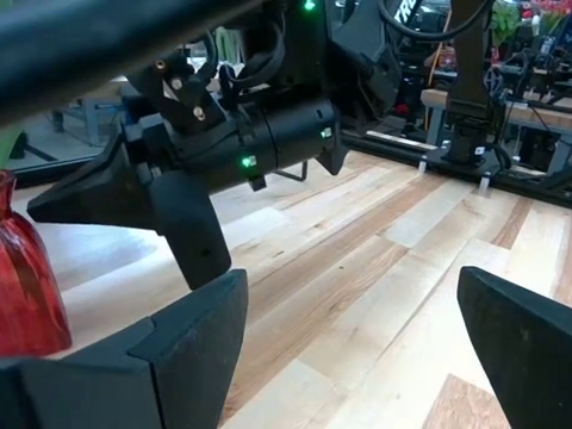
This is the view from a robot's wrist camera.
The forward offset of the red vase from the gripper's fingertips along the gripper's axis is 0.097 m.
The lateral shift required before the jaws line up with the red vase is 0.198 m left.
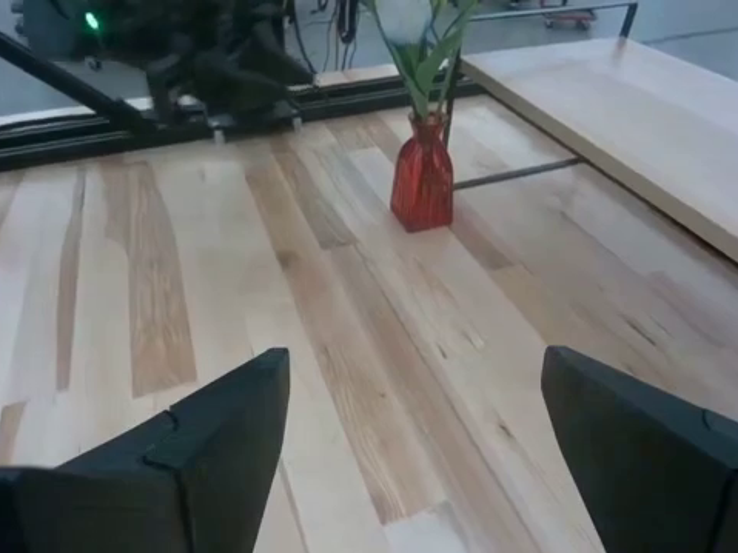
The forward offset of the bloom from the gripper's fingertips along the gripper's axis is 0.280 m.
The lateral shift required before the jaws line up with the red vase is 0.039 m right.
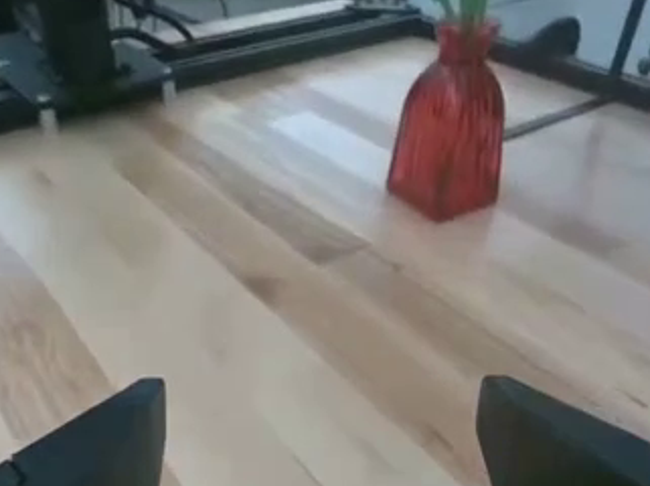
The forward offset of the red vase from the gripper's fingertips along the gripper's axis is 0.292 m.
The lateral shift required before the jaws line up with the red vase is 0.098 m right.
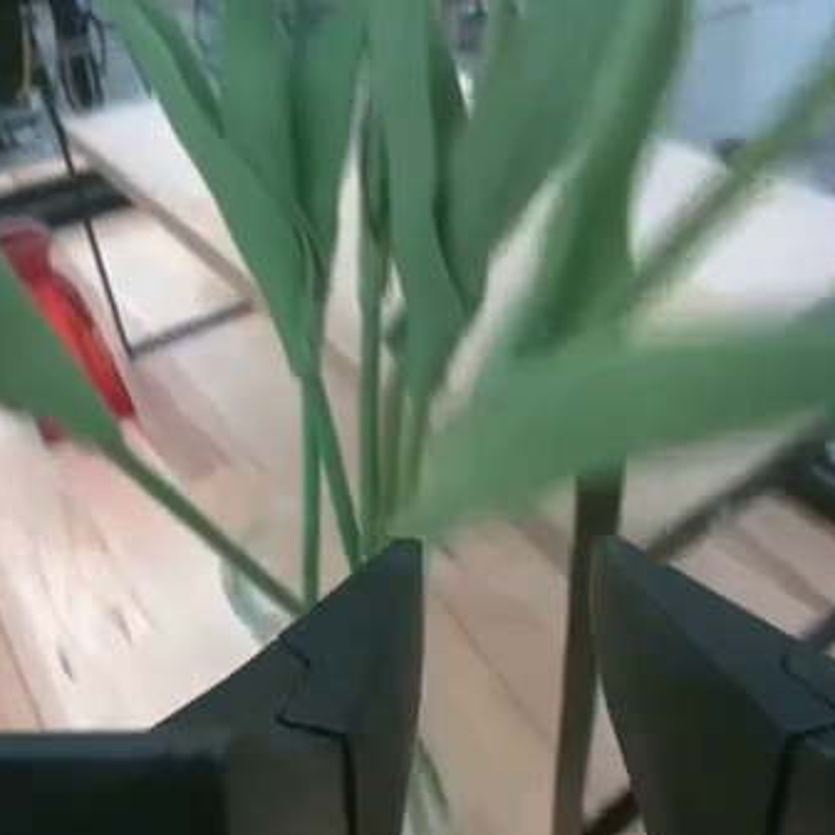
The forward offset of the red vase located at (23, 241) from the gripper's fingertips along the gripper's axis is 0.319 m.
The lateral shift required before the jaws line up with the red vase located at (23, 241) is 0.219 m left.
